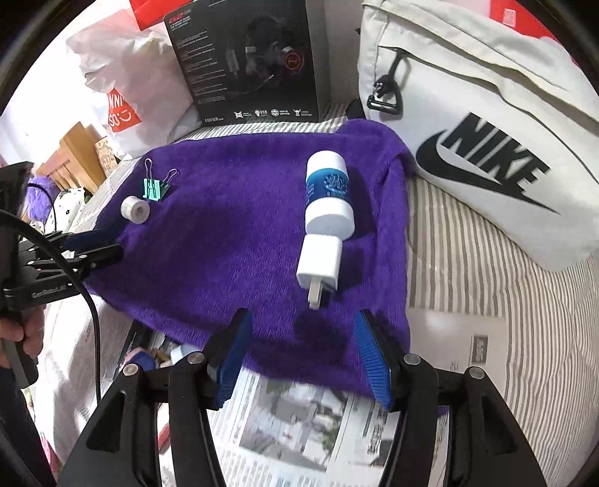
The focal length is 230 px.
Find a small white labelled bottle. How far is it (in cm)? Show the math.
Pixel: (329, 187)
Endpoints: (306, 195), (349, 195)
Apparent size = 349 - 306 = 43 px
True size ≈ 3.2 cm
Depth = focal length · true size / apparent size = 230 · 3.2 / 43 = 17.1 cm
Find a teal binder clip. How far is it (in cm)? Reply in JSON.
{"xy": [154, 187], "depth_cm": 23.2}
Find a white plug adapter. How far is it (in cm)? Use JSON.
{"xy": [319, 263], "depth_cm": 14.0}
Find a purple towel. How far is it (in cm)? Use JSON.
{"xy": [243, 231], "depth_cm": 19.4}
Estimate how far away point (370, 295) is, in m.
0.151
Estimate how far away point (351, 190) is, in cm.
19.8
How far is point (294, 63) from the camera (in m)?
0.215
